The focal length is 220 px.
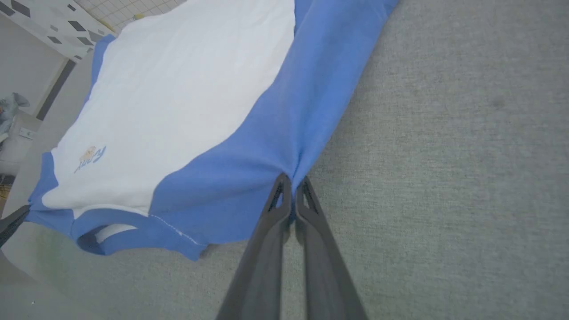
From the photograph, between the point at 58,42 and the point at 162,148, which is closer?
the point at 162,148

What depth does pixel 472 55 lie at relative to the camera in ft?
0.490

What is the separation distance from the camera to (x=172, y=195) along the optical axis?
0.515ft

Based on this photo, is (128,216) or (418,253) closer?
(418,253)

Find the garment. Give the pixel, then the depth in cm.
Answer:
(186, 102), 23.9 cm

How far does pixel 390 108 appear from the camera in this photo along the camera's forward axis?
0.515ft

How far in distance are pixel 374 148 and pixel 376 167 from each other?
0.047 ft

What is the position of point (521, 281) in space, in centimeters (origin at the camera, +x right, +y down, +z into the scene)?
(11.6, 6.0, 10.1)

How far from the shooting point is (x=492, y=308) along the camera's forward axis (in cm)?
10.1

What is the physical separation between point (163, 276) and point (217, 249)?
0.191 feet

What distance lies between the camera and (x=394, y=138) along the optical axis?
0.491ft

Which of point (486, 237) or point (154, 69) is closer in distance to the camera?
point (486, 237)

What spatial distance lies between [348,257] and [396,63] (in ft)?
0.476

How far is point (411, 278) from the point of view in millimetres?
117

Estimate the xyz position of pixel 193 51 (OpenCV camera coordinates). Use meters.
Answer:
(-0.116, -0.138, 0.276)

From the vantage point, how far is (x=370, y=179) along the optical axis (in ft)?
0.480

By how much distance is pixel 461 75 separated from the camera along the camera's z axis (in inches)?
5.80

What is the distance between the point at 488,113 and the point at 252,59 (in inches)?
7.85
